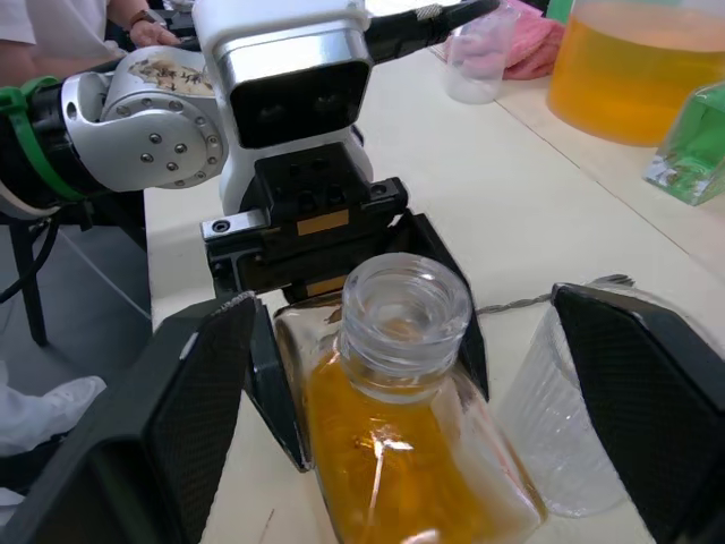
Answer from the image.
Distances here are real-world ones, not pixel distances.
As the crow flies, the spot at pixel x=614, y=171 to the spot at pixel x=642, y=498 is 0.432 metres.
As the crow flies, the spot at pixel x=486, y=119 to the spot at pixel x=578, y=371 is 0.451 metres.
As the crow flies, the spot at pixel x=351, y=91 to the spot at pixel x=146, y=145 is 0.132 metres.
